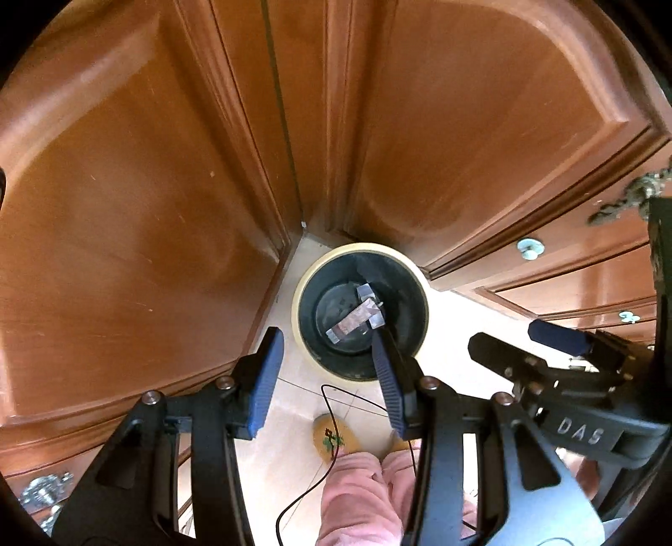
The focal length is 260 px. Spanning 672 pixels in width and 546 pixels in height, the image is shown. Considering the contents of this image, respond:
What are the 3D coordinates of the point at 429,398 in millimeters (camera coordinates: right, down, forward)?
(31, 42, 70)

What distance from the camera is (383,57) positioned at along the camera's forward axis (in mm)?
150

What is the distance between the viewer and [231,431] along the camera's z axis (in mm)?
66

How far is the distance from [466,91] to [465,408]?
0.207 meters

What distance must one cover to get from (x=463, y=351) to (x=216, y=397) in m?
0.728

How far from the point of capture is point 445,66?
0.134m

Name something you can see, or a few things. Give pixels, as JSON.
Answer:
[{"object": "shiny wrapper", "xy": [356, 319]}]

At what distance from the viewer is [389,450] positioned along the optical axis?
0.577 meters

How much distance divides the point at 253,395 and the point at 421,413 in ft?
0.184

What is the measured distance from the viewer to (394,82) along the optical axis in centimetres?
17.0

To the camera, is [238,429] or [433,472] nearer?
[433,472]

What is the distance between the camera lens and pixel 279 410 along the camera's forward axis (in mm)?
598

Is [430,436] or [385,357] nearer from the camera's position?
[430,436]

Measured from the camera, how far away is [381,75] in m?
0.168

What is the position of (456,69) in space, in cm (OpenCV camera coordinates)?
(9.2, -14.4, 13.2)

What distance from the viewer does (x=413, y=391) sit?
0.076m
